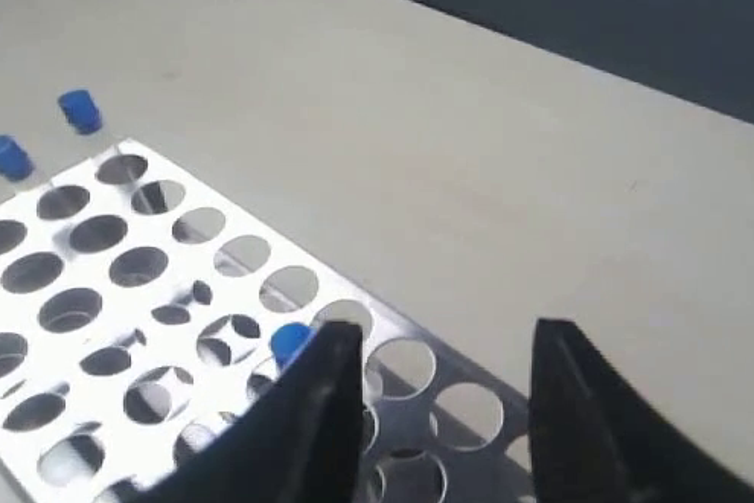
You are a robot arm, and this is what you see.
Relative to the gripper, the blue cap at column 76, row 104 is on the left.
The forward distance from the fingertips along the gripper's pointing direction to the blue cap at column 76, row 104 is 18cm.
